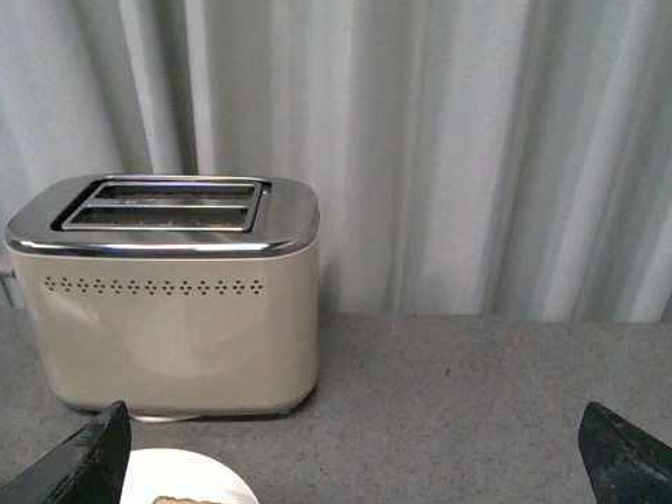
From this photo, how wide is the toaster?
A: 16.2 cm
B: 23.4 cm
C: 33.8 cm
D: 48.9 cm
B

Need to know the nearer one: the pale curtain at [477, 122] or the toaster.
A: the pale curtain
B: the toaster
B

